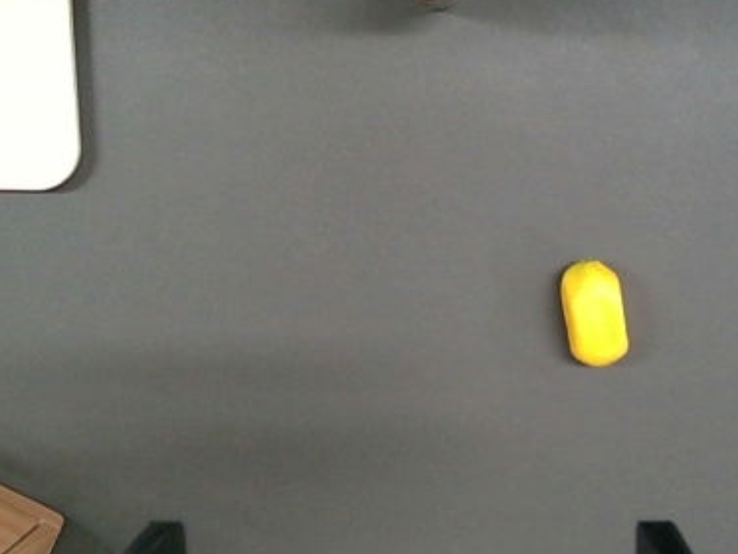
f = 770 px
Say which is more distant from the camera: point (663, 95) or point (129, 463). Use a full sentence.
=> Of the two, point (663, 95) and point (129, 463), the farther is point (129, 463).
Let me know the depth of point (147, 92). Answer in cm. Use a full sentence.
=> From the lens, point (147, 92) is about 60 centimetres away.
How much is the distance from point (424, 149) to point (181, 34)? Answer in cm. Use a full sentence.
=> distance from point (424, 149) to point (181, 34) is roughly 20 centimetres
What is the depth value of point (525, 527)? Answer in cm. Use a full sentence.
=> The distance between the lens and point (525, 527) is 63 centimetres.
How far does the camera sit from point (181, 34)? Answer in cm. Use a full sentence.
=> Point (181, 34) sits 59 centimetres from the camera.
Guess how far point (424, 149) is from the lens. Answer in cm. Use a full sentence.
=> The estimated depth of point (424, 149) from the camera is 58 centimetres.
